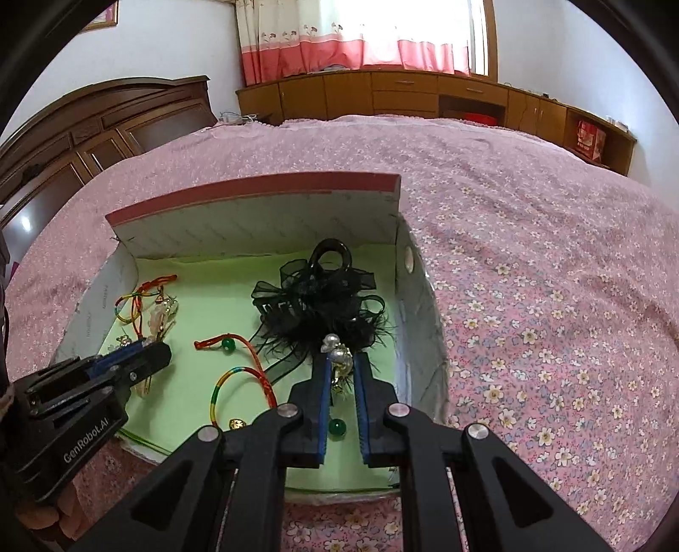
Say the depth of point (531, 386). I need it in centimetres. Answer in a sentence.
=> The camera sees point (531, 386) at a depth of 11.5 cm.
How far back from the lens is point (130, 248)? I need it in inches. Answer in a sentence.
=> Point (130, 248) is at a depth of 8.0 in.
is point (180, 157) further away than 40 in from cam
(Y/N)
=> N
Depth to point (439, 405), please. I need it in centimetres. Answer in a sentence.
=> From the lens, point (439, 405) is about 8.7 cm away.
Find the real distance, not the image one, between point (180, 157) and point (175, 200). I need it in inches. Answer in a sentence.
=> Point (180, 157) and point (175, 200) are 25.8 in apart.
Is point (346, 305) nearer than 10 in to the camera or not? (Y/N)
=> Y
